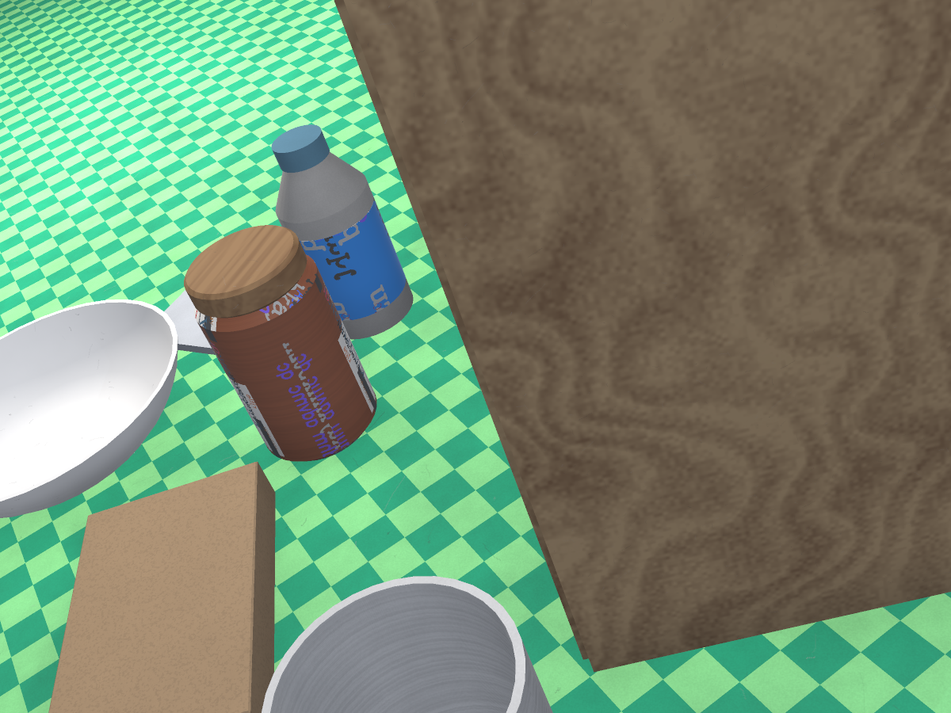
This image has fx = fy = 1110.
Q1. how far away is the bowl near <79, 398> from the camera in this shot
A1. 710 mm

Q2. Which is the more faraway one, the bottle near <341, 232> or the jar near <281, 342>?
A2. The bottle

Q3. Can you tell how far the point at <422, 710> is from the camera?
A3. 404 mm

Q4. Q: distance between the point at <422, 710> and the jar near <281, 342>?
A4. 212 mm

Q5. In this picture, how far from the camera is the point at <823, 196>?
A5. 320 mm

